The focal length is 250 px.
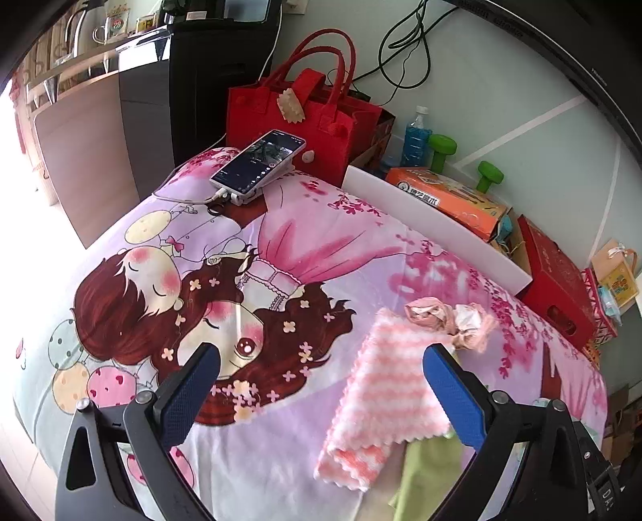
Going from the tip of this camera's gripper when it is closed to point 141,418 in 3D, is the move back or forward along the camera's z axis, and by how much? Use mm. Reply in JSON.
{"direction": "back", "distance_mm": 78}

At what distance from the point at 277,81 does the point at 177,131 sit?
23.1cm

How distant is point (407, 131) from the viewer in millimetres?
514

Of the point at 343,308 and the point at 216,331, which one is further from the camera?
the point at 343,308

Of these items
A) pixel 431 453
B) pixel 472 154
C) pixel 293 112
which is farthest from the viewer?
pixel 472 154

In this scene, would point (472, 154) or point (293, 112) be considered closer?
point (293, 112)

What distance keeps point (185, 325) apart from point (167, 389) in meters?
0.166

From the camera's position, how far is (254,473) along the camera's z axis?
0.494 feet

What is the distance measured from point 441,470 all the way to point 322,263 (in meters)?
0.271

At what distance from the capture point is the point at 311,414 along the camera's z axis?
0.193 meters

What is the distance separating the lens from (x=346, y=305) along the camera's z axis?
0.883 feet

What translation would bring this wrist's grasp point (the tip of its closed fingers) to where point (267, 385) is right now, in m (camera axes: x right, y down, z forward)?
(-0.046, 0.064, 0.071)

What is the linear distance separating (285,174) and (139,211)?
250 mm

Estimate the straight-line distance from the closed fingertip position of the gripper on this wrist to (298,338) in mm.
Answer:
110

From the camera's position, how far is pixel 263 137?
374mm

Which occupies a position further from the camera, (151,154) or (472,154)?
(472,154)

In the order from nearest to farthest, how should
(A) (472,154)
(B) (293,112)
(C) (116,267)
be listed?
(C) (116,267) → (B) (293,112) → (A) (472,154)

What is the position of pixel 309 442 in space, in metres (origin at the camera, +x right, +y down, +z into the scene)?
(-0.008, 0.144, 0.177)

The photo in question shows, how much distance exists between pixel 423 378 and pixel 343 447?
0.105m

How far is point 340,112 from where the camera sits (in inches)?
13.79

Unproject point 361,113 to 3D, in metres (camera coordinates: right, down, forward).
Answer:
(0.072, -0.280, 0.355)

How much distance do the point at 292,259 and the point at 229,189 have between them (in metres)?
0.142

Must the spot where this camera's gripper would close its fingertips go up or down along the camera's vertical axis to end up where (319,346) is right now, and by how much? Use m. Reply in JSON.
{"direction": "down", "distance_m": 0.034}

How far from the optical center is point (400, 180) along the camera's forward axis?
1.443 feet

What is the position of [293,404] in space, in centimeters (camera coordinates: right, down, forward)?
(-2.3, 11.4, 19.6)

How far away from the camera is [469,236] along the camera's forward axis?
36.3cm

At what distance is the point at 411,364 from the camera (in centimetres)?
21.8
